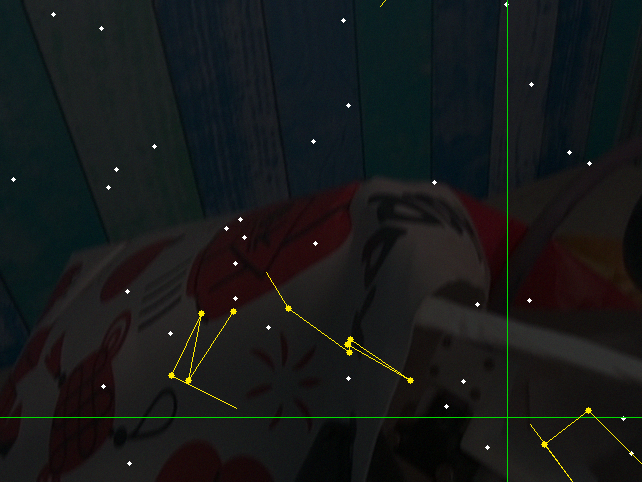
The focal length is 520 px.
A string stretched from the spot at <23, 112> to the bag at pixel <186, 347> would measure 38.8 cm.
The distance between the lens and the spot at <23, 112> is 43.9 cm.
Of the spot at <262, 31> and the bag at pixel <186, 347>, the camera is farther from the spot at <262, 31>.
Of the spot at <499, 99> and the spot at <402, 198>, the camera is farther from the spot at <499, 99>.
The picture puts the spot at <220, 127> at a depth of 51.6 cm.
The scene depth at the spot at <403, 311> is 8.4 cm.
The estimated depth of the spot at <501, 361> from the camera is 14.2 cm.
